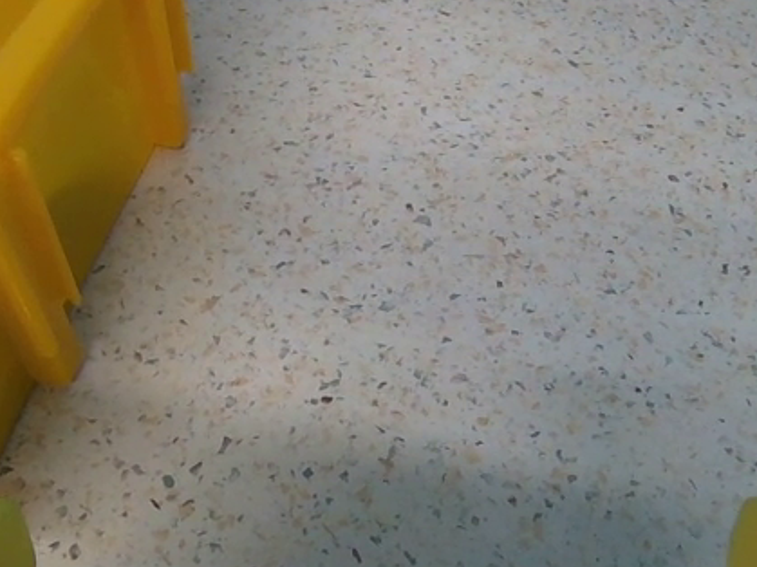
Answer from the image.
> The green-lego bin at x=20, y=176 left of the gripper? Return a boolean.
True
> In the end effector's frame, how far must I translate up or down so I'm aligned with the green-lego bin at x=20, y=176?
Up: 3.0 cm
